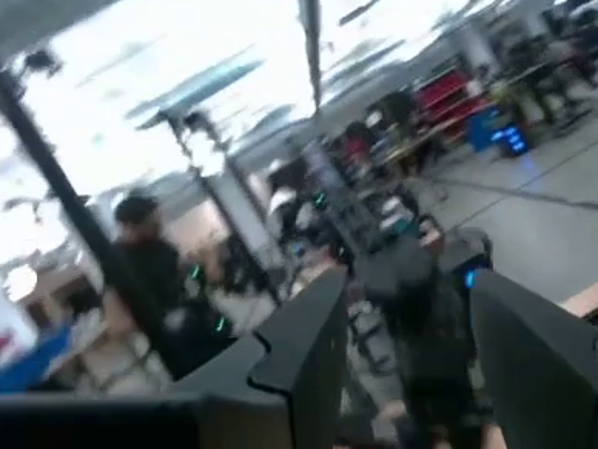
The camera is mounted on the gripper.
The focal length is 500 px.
Relative to the point at (577,437), how far back does the point at (10,36) sit? In cm, please. Format: JSON
=> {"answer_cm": 254}
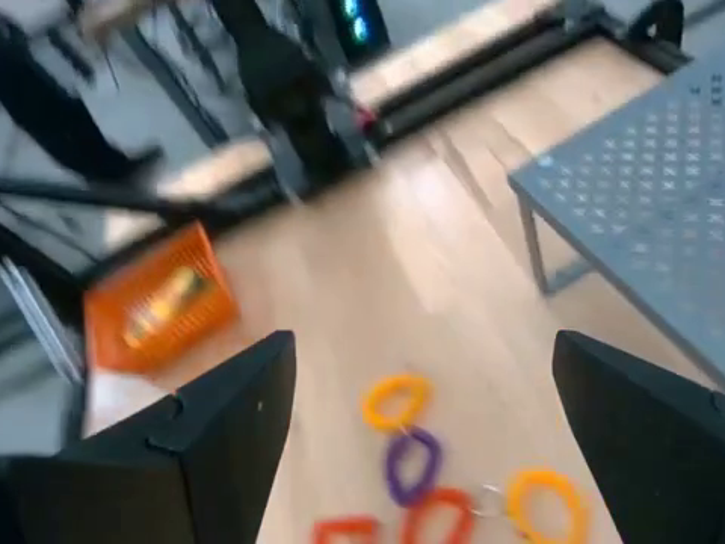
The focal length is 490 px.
Relative to the point at (665,127), how far back does the point at (172,67) sit? In cm, please. Format: JSON
=> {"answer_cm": 138}
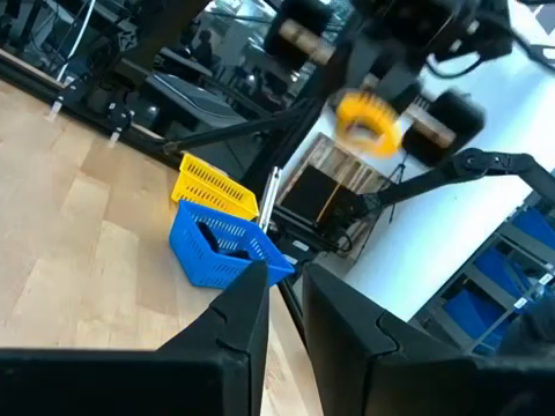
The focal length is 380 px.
Relative to the point at (357,317), how far back does the point at (116,116) sit? In cm, please. Format: JSON
=> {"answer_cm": 60}
